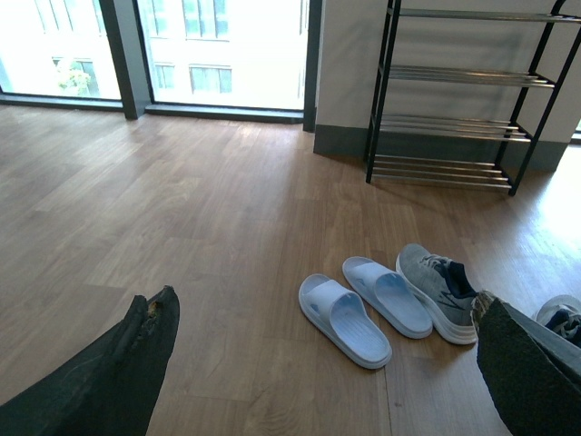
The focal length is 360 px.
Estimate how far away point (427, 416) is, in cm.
57.2
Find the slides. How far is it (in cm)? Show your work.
Location: (344, 319)
Edges: (304, 280), (389, 359)
Size in pixels = sqrt((389 - 304)^2 + (359 - 280)^2) = 116 px
True size: about 22.7 cm
Distance from the camera = focal length * true size / size in pixels = 360 * 22.7 / 116 = 70.4 cm
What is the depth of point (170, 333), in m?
0.093
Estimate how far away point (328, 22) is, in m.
1.192
